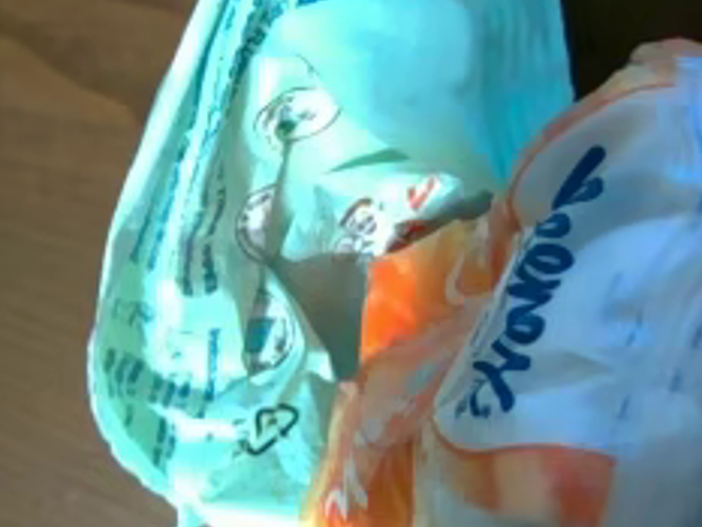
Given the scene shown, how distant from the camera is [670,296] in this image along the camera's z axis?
0.079 m

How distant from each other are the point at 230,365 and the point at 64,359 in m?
0.088

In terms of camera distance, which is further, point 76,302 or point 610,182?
point 76,302

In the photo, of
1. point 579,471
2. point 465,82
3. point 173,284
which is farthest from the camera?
point 173,284

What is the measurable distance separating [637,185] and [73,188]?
144 mm

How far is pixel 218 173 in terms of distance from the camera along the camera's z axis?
12.6 centimetres

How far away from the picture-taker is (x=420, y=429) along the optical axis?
0.290 ft

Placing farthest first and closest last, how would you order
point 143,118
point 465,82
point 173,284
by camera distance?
point 143,118, point 173,284, point 465,82

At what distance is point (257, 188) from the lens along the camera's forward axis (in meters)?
0.125

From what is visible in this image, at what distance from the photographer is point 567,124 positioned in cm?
8.9

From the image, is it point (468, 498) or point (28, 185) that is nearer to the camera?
point (468, 498)

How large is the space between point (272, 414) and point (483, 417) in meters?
0.060

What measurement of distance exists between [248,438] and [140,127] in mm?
78

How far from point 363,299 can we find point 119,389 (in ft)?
0.135

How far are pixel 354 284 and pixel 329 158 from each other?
0.016m

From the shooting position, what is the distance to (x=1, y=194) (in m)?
0.212

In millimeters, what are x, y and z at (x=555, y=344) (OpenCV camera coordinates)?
(16, 6, 78)

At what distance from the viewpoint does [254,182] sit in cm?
12.5

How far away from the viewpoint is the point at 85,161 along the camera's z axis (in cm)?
19.7

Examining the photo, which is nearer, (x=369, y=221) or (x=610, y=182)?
(x=610, y=182)

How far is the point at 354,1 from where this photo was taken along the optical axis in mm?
112

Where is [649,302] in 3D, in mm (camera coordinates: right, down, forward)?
(24, 3, 78)

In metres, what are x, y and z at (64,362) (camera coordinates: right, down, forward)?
(-0.061, 0.021, 0.210)
